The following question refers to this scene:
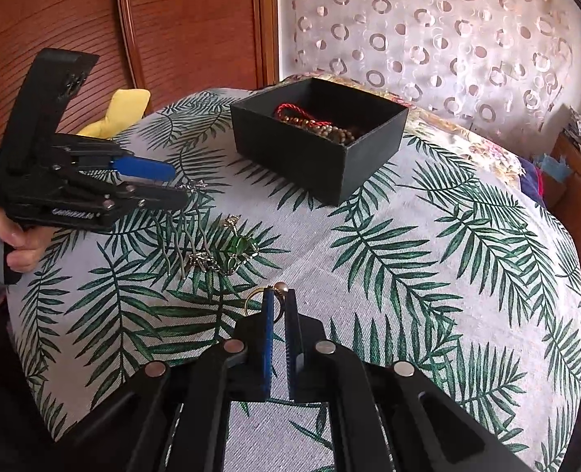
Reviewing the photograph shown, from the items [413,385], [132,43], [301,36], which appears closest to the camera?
[413,385]

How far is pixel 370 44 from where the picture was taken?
146.1 cm

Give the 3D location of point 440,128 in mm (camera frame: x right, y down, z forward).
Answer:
(727, -510, 970)

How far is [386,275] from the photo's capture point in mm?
158

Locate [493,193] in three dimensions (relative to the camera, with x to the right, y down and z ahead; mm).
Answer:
(236, -49, 219)

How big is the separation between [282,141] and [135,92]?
0.564m

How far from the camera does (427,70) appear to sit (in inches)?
53.77

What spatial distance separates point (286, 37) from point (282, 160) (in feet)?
7.507

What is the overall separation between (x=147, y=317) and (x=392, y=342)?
6.05 inches

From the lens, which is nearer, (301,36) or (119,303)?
(119,303)

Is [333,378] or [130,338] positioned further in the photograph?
[130,338]

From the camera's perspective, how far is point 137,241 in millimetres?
179

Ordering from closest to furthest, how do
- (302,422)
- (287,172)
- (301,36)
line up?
(302,422) < (287,172) < (301,36)

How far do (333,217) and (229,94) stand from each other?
1.105 ft

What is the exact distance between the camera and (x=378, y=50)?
1.462m

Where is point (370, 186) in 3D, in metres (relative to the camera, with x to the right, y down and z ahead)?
(0.073, -0.045, 0.218)

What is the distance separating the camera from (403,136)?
284mm

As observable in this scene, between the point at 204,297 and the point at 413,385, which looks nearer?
the point at 413,385

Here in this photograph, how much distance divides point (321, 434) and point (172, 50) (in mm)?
1113

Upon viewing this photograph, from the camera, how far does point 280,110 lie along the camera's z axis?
0.255m

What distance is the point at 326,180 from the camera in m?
0.187

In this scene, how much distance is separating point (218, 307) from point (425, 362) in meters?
0.131

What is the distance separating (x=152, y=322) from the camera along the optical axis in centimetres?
13.7
